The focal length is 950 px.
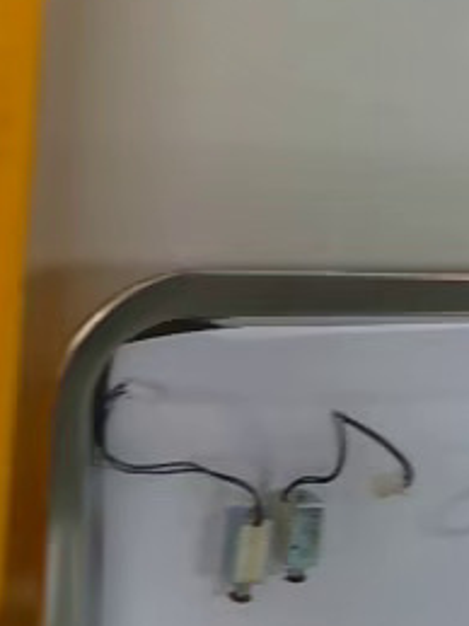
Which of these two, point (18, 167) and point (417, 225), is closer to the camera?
point (18, 167)

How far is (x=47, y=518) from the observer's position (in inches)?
9.86

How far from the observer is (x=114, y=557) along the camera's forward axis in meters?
0.285

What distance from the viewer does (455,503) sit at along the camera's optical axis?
31.8cm

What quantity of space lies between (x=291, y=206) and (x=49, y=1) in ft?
0.291

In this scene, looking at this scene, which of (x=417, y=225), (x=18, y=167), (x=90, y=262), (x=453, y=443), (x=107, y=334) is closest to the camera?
(x=18, y=167)

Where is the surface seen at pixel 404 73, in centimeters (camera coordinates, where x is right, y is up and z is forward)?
(4.8, 6.9, 27.8)

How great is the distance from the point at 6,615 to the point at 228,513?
2.89 inches

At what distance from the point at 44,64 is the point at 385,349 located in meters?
0.132

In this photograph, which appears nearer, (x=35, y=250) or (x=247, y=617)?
(x=35, y=250)

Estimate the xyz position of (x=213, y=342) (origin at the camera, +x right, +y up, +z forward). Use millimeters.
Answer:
(-6, -8, 277)

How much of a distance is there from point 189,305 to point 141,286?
0.013 m

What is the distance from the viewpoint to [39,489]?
0.271 metres

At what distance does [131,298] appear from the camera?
0.787 ft

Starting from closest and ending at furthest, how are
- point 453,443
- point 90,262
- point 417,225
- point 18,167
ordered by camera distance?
point 18,167
point 90,262
point 417,225
point 453,443

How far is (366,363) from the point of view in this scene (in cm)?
29.5

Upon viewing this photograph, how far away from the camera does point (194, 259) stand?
0.893 ft

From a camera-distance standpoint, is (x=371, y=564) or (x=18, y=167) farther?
(x=371, y=564)

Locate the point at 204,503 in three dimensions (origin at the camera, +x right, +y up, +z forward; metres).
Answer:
(-0.010, -0.057, 0.289)

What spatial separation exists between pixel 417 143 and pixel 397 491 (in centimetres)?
10.9

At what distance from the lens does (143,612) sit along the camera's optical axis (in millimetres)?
292

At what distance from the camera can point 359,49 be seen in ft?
0.893

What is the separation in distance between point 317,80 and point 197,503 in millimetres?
129
